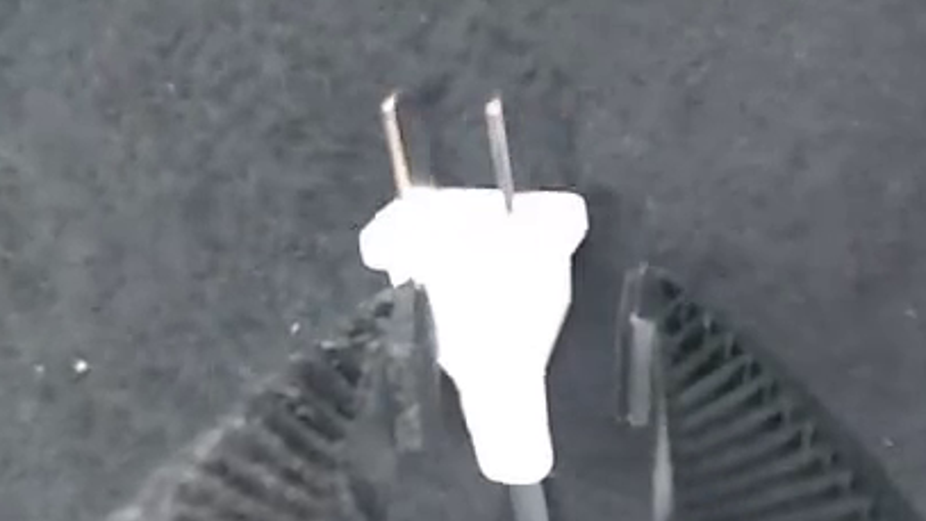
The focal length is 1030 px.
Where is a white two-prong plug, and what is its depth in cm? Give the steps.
Position in the image: (490, 249)
Edge pixels: (387, 274), (569, 301)
Span in the image = sqrt((569 - 387)^2 + (301 - 274)^2) = 184 px
Real span: about 2.1 cm
Distance from the camera = focal length * real span / span in the image = 1030 * 2.1 / 184 = 11.8 cm
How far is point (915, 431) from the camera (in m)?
0.135
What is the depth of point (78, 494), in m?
0.131
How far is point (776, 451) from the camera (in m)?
0.097
